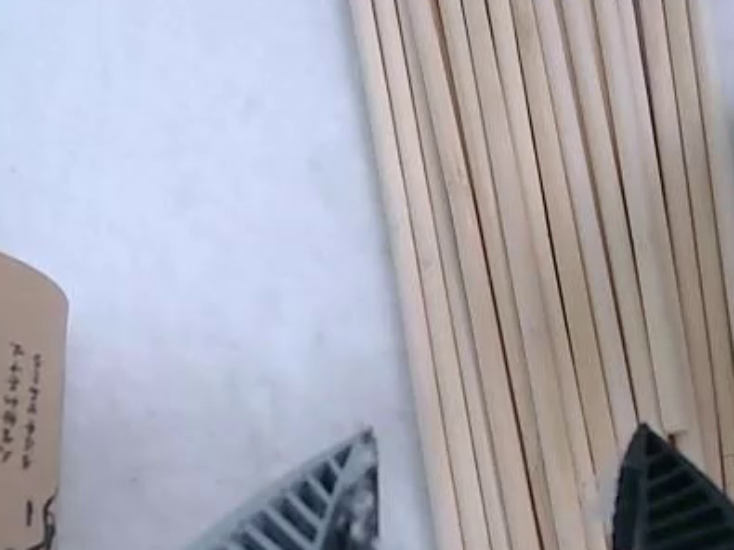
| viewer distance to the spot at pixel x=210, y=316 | 19.8 centimetres. |
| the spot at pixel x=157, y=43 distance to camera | 22.5 centimetres. |
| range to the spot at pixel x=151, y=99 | 21.9 centimetres. |
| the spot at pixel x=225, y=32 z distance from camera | 22.3 centimetres. |
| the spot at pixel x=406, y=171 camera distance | 20.0 centimetres. |
